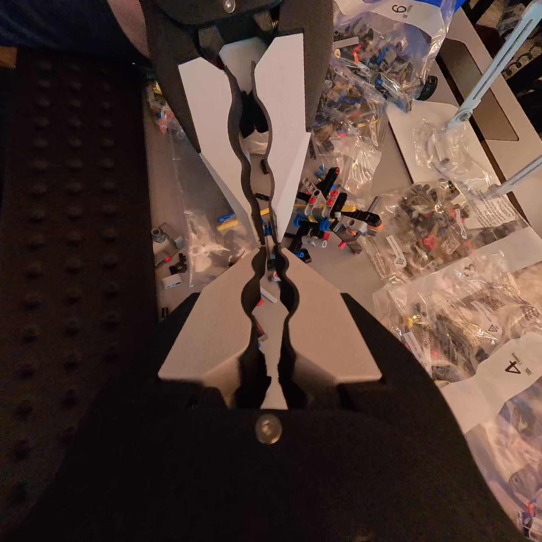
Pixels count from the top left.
Estimate how far from the lens pixel (74, 99) is.
A) 40 cm B) 80 cm C) 20 cm
Answer: C
How much distance separates the camera from pixel (371, 23)?
A) 34 cm B) 51 cm C) 22 cm D) 78 cm
Answer: A
Would pixel (367, 379) be farther from the viewpoint than pixel (530, 330)?
A) Yes B) No
Answer: B
Who's farther from the camera here, pixel (70, 66) or pixel (466, 247)?
A) pixel (466, 247) B) pixel (70, 66)
Answer: A
Find the depth of pixel (345, 354).
A) 31 cm B) 65 cm C) 15 cm D) 7 cm
Answer: D
how far apart pixel (466, 247) and pixel (367, 379)
A) 20 cm B) 48 cm C) 13 cm D) 31 cm
Answer: D
Distance, pixel (70, 66) to pixel (345, 354)?
A) 49 cm B) 33 cm
Answer: B
